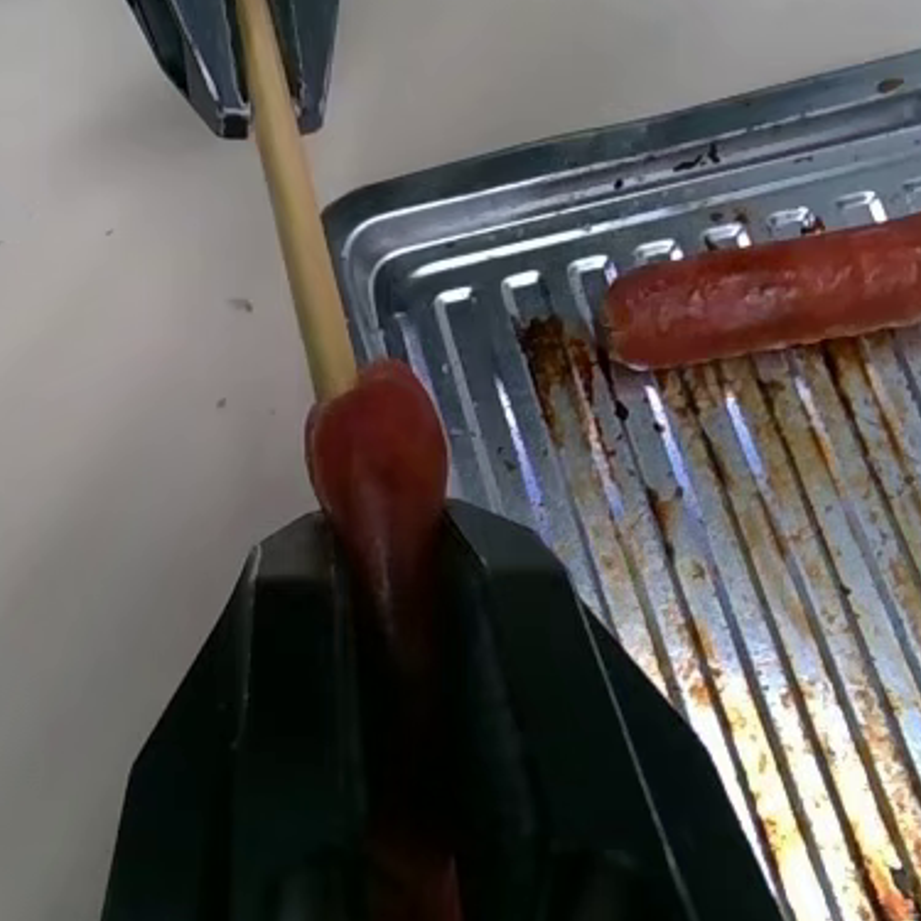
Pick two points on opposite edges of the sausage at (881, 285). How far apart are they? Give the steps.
True span ~ 1.7 cm
Edge pixels: (868, 226), (890, 324)
Span in pixels = sqrt((890 - 868)**2 + (324 - 226)**2) = 100 px
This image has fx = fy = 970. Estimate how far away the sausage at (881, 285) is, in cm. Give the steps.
Depth = focal length * true span / span in pixels = 970 * 1.7 / 100 = 16.5 cm
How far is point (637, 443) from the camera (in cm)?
16.5
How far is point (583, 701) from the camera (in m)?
0.064
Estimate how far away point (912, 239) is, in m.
0.155
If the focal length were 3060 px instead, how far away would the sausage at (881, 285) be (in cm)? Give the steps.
Depth = focal length * true span / span in pixels = 3060 * 1.7 / 100 = 52.0 cm
